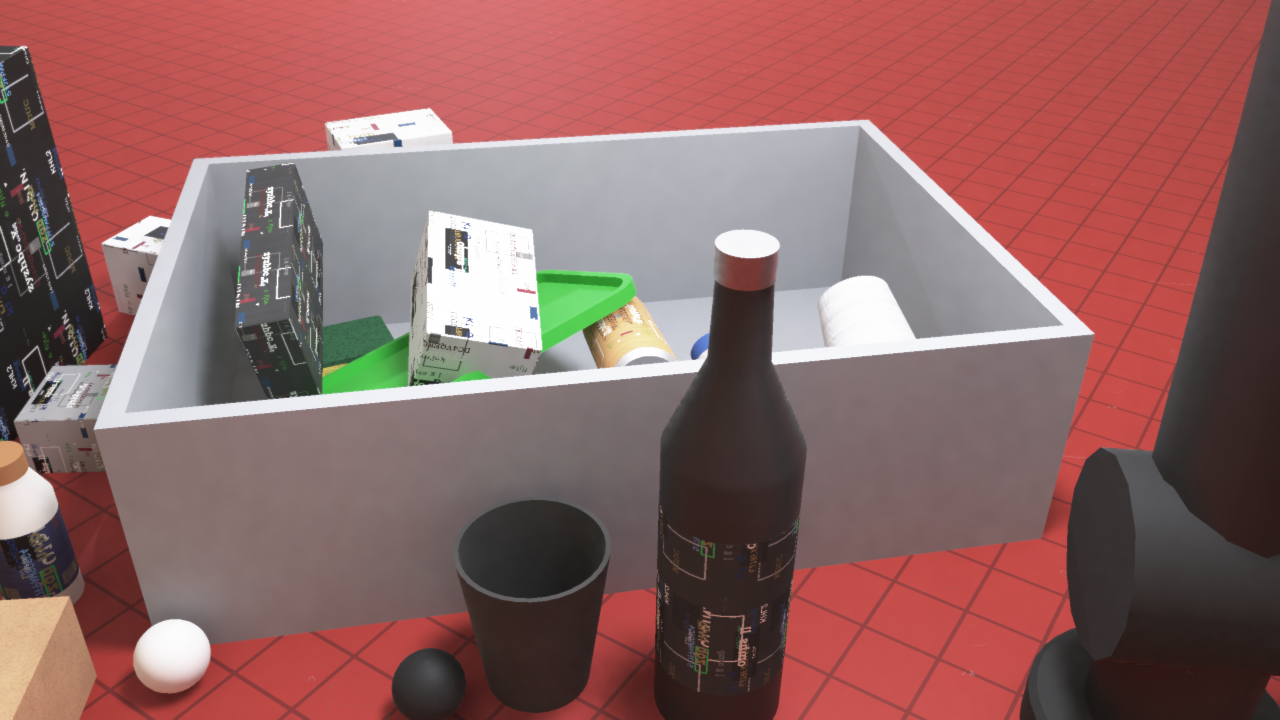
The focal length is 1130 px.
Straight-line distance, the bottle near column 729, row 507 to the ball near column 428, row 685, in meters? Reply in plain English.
About 0.213 m apart.

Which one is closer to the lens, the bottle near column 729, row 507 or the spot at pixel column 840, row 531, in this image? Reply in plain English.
The bottle near column 729, row 507 is nearer.

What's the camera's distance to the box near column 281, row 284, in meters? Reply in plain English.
The depth is 0.792 m.

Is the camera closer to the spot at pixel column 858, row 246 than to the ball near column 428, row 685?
no

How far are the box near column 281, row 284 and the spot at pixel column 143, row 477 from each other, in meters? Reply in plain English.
The distance is about 0.196 m.

